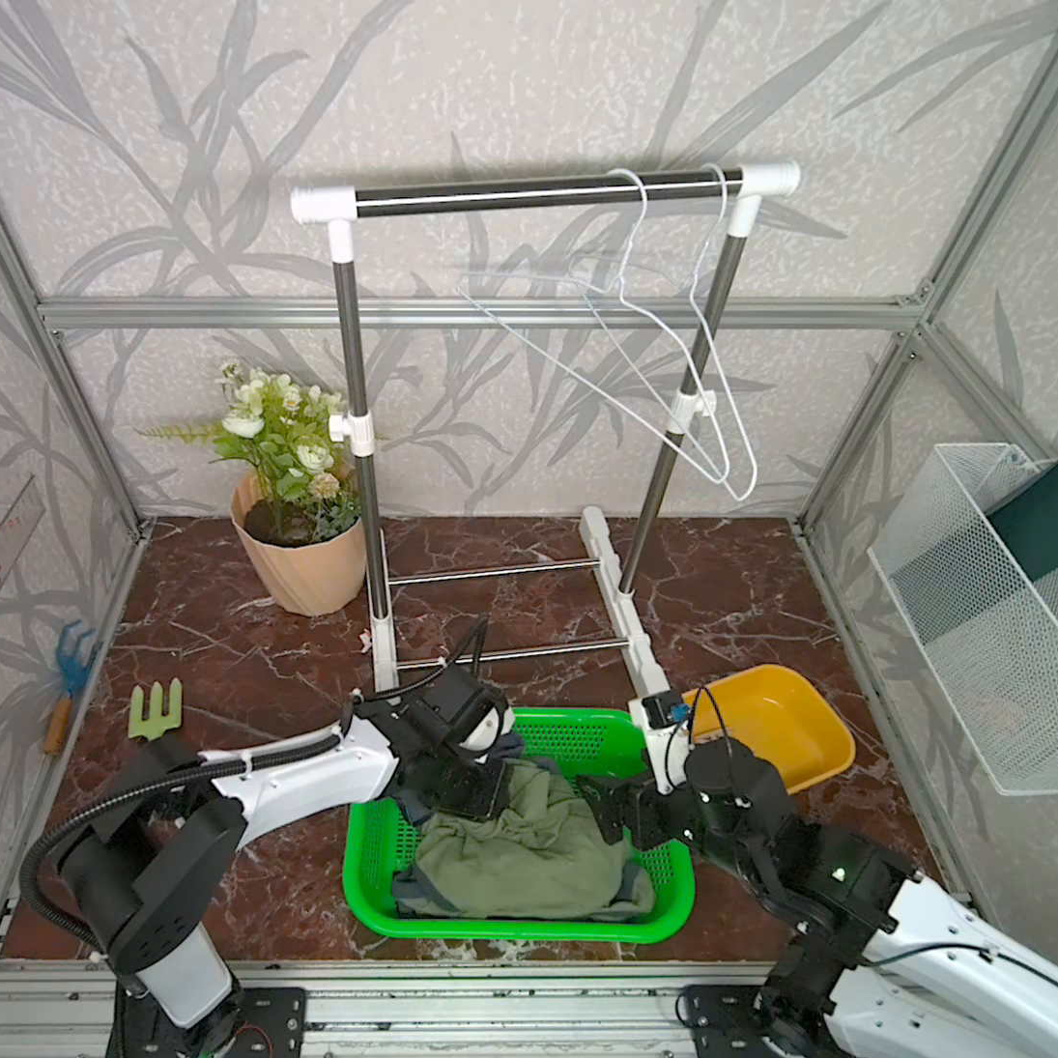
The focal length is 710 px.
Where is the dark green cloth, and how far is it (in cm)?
(1035, 524), 74.8 cm
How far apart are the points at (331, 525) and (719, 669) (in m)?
0.605
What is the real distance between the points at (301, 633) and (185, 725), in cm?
21.1
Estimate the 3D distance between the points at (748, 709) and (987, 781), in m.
0.282
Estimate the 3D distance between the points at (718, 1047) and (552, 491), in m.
0.818
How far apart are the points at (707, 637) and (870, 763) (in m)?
0.266
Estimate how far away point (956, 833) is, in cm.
93.1
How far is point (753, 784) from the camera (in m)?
0.551
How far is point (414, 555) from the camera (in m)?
1.189
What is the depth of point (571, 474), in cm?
120.7
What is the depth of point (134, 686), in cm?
102.5
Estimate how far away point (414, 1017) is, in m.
0.767
